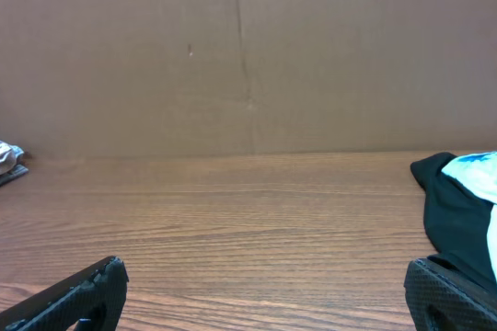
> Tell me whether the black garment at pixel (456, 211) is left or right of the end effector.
Right.
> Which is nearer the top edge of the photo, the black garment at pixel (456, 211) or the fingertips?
The black garment at pixel (456, 211).
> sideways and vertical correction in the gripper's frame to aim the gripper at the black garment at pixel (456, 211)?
Right: 25.0 cm; down: 14.7 cm.
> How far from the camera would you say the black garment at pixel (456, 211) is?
38.8 cm.
